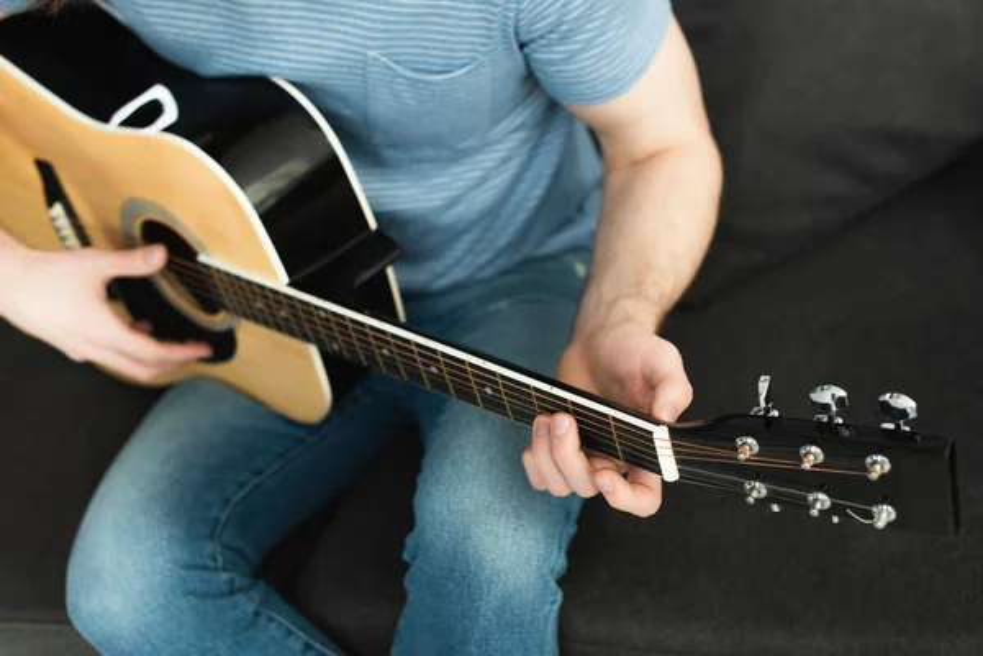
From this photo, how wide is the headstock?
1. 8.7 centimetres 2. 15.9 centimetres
1. 8.7 centimetres
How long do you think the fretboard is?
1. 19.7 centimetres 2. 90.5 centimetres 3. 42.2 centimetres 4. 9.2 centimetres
3. 42.2 centimetres
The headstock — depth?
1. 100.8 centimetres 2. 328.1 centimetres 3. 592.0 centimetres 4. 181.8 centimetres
1. 100.8 centimetres
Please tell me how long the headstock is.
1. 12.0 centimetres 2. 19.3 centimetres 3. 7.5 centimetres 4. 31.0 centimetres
2. 19.3 centimetres
